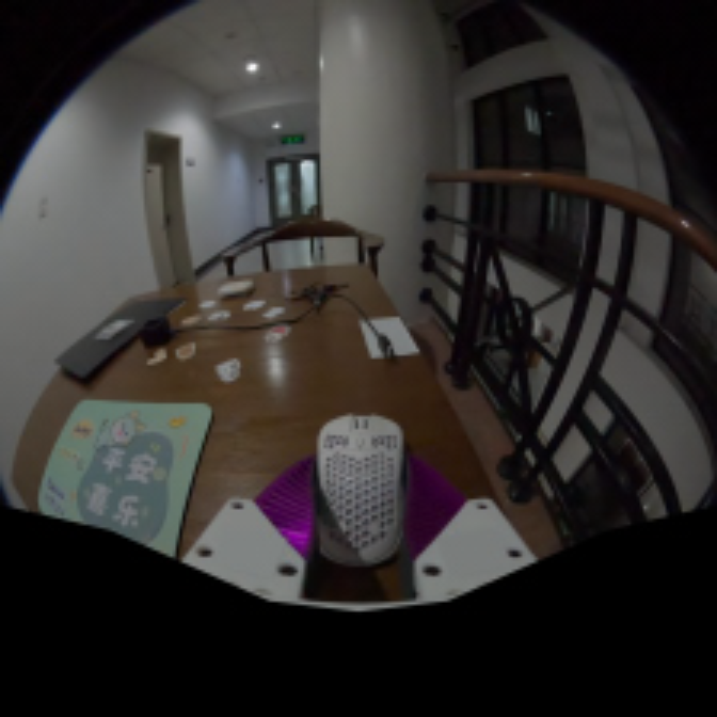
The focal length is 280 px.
[INFO] the spot at pixel (x=283, y=264) depth from viewpoint: 3854 mm
[INFO] the spot at pixel (x=340, y=280) depth from viewpoint: 580 mm
[INFO] the spot at pixel (x=369, y=315) depth from viewpoint: 431 mm
[INFO] the spot at pixel (x=280, y=280) depth from viewpoint: 596 mm
